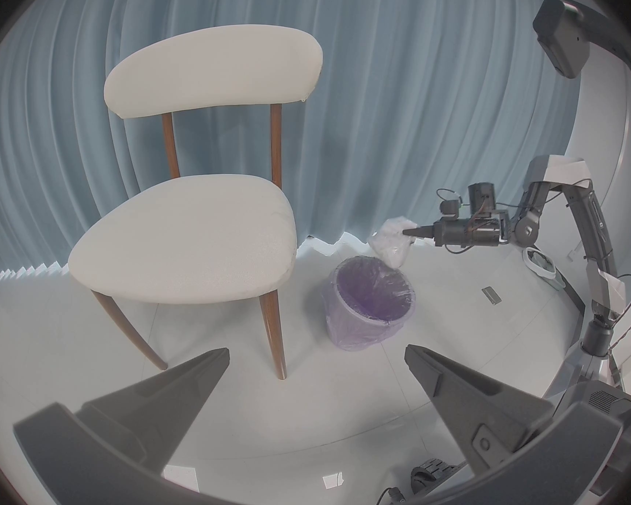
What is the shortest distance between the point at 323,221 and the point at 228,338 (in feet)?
2.242

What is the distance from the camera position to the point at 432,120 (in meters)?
0.649

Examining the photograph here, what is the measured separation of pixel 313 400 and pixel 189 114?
3.167 ft

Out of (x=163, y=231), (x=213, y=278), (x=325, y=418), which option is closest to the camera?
(x=213, y=278)

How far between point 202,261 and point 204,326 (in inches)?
22.07

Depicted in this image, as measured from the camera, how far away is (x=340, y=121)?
2.000ft

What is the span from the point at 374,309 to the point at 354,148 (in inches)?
24.05

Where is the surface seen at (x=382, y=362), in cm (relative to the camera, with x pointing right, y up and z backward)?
(23.1, -37.6, -57.1)

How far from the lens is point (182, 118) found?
1.401 ft

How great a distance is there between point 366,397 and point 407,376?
16.4 cm

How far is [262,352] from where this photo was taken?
58.5cm

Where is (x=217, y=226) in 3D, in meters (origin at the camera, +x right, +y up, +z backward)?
(-0.153, 0.042, -0.275)

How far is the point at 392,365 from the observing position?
55.9cm

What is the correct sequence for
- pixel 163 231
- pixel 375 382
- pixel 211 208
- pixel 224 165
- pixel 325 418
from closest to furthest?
pixel 163 231
pixel 211 208
pixel 325 418
pixel 375 382
pixel 224 165

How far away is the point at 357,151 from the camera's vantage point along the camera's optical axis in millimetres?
674

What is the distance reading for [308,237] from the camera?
1.014 metres

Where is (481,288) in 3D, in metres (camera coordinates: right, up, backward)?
(0.927, -0.194, -0.833)

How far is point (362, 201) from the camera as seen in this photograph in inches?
35.85

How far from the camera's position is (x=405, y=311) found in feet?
1.618

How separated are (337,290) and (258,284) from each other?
13.37 inches

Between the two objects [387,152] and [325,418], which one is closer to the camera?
[325,418]

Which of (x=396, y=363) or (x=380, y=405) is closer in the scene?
(x=380, y=405)

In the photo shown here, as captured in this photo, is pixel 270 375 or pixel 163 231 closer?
pixel 163 231
